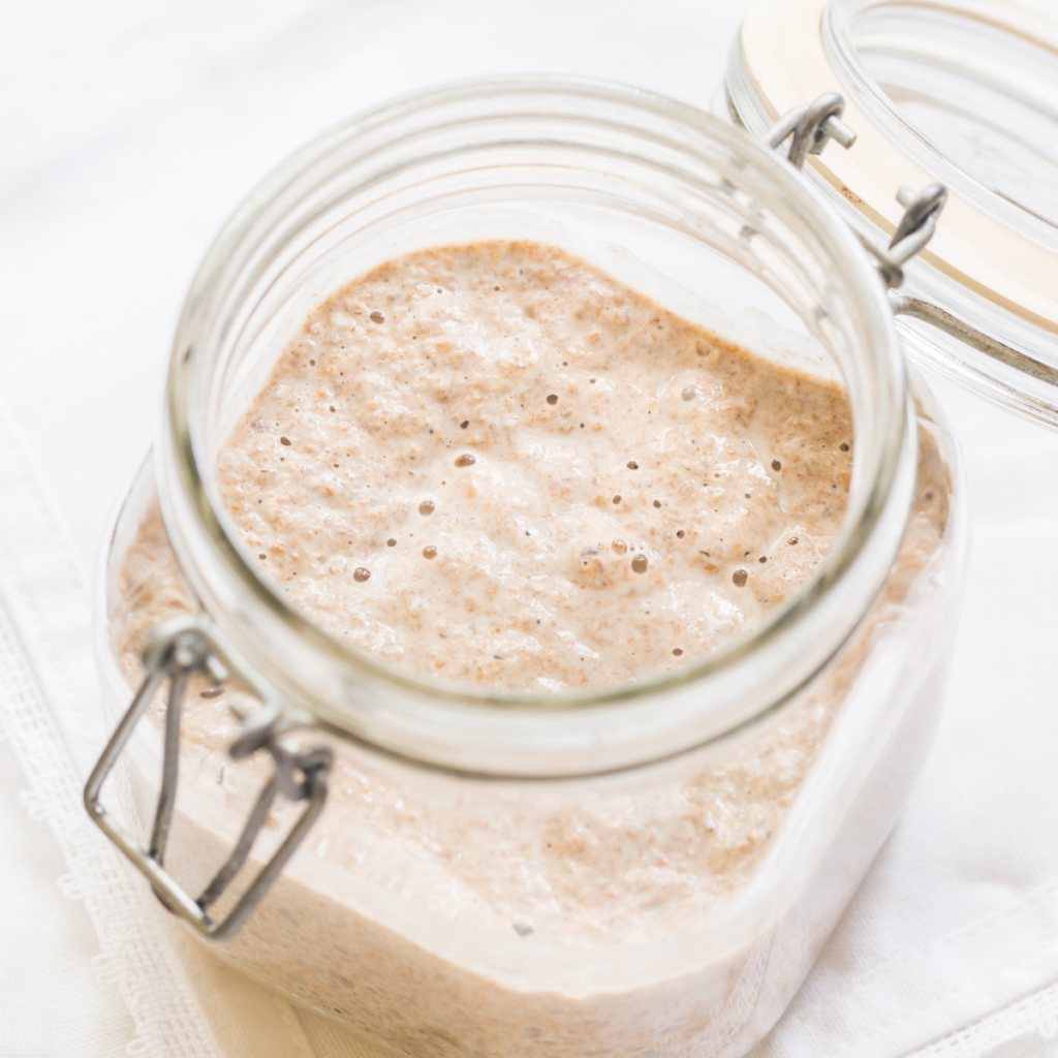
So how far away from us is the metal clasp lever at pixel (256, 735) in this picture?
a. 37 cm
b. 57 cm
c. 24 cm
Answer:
c.
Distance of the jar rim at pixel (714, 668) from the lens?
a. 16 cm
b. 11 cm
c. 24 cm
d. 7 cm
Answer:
c.
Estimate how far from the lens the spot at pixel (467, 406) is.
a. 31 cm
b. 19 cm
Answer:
a.
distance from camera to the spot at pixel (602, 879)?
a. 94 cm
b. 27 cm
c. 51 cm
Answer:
b.
